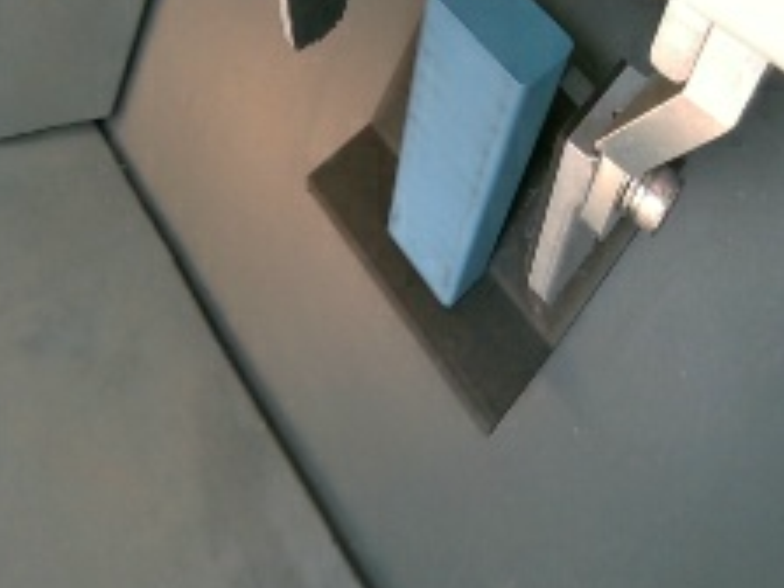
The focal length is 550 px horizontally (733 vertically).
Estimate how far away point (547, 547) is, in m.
0.248
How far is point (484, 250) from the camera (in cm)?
21.9
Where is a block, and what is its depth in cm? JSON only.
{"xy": [491, 61], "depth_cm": 15.6}
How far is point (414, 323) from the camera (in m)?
0.233
